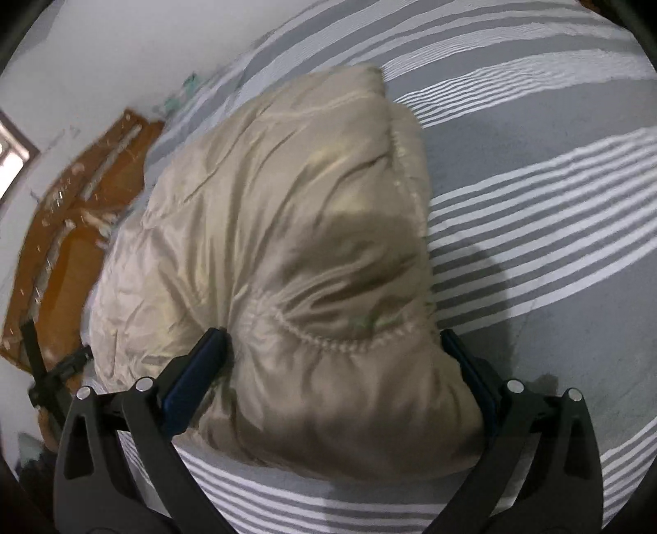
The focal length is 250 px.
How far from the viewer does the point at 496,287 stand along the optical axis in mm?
114

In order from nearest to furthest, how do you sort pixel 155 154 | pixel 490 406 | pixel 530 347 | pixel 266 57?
pixel 490 406, pixel 530 347, pixel 266 57, pixel 155 154

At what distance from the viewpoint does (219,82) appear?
745mm

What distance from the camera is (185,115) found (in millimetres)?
865

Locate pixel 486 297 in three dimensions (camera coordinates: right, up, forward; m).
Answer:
(0.084, -0.019, 0.115)

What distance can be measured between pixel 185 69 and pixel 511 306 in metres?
1.778

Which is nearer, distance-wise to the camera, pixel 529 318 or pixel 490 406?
pixel 490 406

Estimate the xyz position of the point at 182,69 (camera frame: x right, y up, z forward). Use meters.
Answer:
(-0.886, 1.166, 1.010)

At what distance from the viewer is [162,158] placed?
0.903m

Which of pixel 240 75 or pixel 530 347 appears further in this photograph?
pixel 240 75

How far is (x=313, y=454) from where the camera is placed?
0.228ft

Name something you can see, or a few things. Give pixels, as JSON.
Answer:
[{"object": "headboard", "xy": [78, 214]}, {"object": "striped duvet", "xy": [534, 229]}, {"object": "jacket", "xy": [287, 214]}]

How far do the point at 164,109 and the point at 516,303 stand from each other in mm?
1883

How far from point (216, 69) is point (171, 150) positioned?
0.664 m

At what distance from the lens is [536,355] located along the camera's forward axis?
3.50 inches

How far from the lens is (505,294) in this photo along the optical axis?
11.0 centimetres

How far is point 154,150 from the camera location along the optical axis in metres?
0.979

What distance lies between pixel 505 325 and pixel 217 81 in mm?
1166
